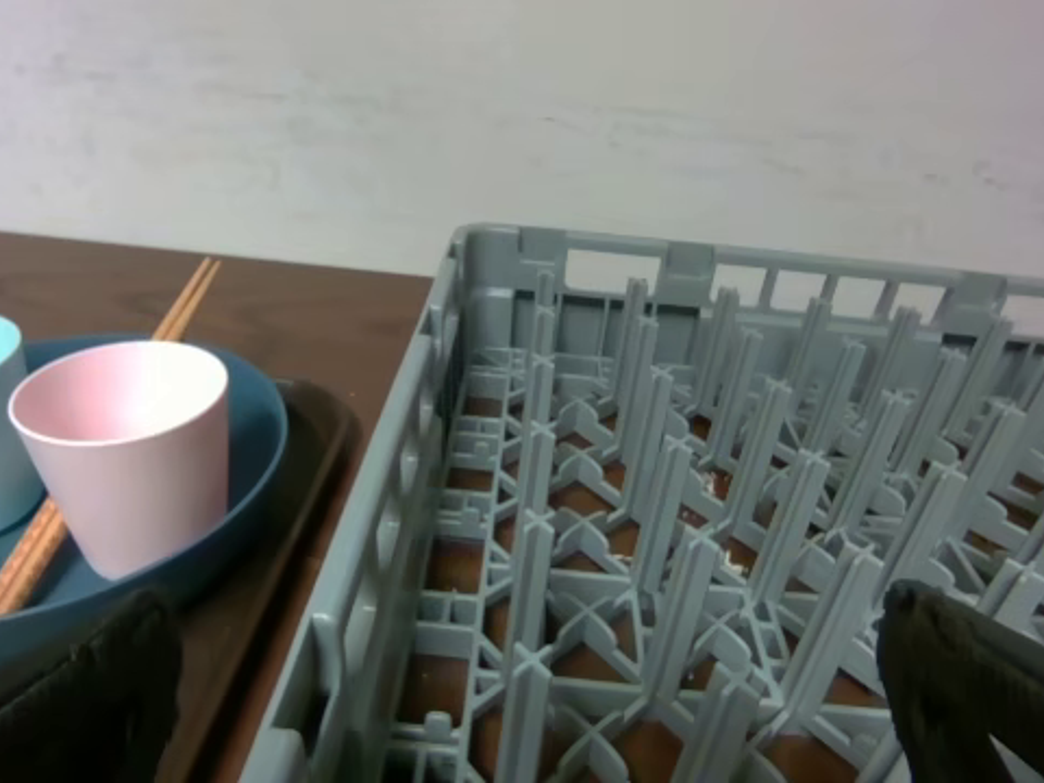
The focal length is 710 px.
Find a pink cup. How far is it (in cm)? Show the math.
Location: (120, 412)
Opposite edges: (94, 348), (194, 539)
Size in the image = √((194 − 94)² + (539 − 348)²) = 216 px
Actual size ≈ 9.2 cm
Distance from the camera = focal length × actual size ÷ size in the image = 710 × 9.2 ÷ 216 = 30.2 cm
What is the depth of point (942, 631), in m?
0.078
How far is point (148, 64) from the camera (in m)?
0.552
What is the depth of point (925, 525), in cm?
28.1
